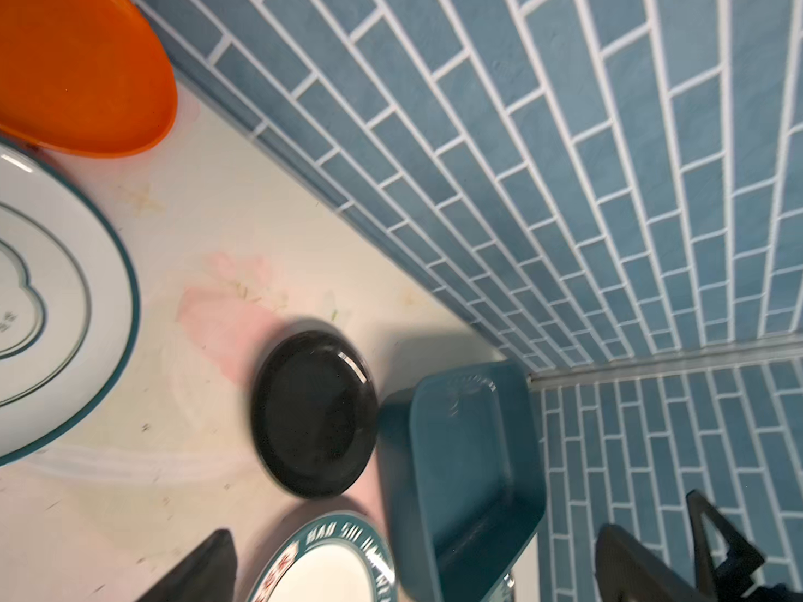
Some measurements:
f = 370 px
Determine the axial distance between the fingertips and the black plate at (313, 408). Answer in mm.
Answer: 230mm
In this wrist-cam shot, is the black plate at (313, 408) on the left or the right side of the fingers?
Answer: left
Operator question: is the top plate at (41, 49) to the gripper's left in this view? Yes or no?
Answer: yes
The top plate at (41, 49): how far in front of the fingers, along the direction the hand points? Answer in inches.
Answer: 9.6in
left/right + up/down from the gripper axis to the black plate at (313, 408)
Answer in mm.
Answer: left: 95mm; down: 137mm
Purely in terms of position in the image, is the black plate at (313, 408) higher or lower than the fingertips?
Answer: higher
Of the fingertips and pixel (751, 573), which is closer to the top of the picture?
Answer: the fingertips
